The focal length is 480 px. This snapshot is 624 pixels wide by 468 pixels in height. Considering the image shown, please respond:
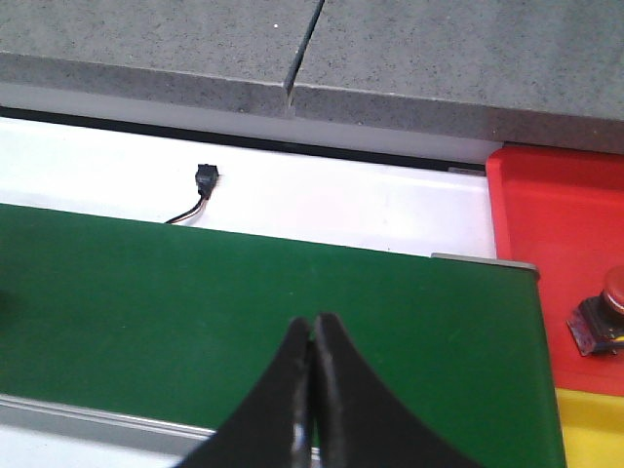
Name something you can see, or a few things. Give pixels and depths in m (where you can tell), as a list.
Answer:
- red tray (557,223): 0.474 m
- belt (145,302): 0.340 m
- wire (202,180)
- yellow tray (591,428): 0.346 m

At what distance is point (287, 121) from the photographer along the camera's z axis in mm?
516

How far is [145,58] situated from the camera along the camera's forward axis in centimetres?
49.3

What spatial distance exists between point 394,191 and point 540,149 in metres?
0.15

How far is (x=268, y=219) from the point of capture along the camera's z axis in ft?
1.57

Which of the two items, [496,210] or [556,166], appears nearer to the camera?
[496,210]

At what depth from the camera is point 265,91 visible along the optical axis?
47.3 cm

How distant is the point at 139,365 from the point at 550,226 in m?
0.39

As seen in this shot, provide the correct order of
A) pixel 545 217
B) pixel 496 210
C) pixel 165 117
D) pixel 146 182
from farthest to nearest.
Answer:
1. pixel 165 117
2. pixel 146 182
3. pixel 545 217
4. pixel 496 210

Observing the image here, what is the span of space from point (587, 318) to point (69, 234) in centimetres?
40.7

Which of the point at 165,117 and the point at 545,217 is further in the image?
the point at 165,117

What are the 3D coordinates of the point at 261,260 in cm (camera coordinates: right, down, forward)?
(-3.6, 2.9, 36.2)

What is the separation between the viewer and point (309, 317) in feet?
1.09

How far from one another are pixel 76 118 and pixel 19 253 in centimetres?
26.8

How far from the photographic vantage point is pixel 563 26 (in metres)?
0.54

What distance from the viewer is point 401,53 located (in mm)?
502

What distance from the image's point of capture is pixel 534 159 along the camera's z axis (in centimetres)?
48.8

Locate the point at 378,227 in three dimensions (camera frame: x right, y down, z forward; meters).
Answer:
(0.069, 0.005, 0.471)
